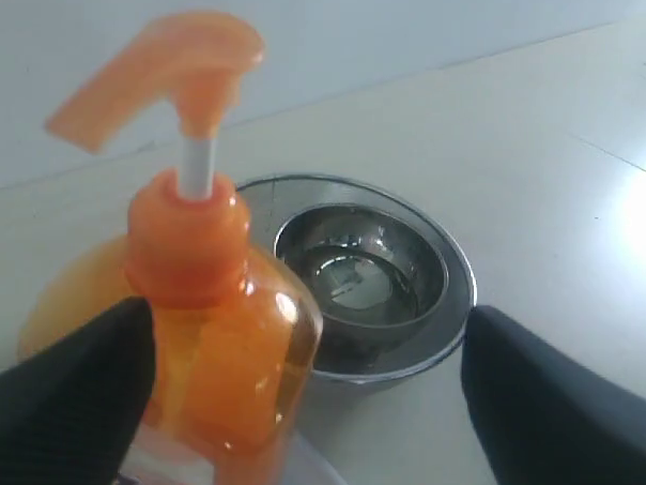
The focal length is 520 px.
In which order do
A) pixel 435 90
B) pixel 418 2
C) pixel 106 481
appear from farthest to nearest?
pixel 435 90 > pixel 418 2 > pixel 106 481

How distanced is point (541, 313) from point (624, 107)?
642 millimetres

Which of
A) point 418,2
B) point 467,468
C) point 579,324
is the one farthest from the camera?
point 418,2

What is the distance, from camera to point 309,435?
0.371 metres

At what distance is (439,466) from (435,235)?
175mm

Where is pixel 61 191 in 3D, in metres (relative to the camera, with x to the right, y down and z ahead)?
(-0.267, -0.053, 0.539)

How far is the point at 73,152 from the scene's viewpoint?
546mm

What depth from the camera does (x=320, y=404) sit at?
1.285 feet

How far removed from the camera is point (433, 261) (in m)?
0.423

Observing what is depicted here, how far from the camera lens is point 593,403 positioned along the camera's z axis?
0.079 metres

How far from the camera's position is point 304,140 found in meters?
0.681

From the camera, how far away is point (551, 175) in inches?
28.18

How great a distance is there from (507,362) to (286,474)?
0.292 meters

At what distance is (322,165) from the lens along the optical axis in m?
0.642

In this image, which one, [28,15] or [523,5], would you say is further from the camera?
[523,5]

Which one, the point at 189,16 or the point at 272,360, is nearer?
the point at 272,360

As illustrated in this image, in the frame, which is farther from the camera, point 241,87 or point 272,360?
point 241,87

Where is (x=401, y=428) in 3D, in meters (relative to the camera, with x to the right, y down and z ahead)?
(0.057, 0.134, 0.388)

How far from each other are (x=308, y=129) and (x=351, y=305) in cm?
36.2

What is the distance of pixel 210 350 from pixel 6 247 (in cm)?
40.4

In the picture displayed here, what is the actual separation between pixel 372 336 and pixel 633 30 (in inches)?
57.35

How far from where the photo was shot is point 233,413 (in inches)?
5.98

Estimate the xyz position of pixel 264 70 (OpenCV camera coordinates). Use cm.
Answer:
(-7.3, -21.5, 65.1)
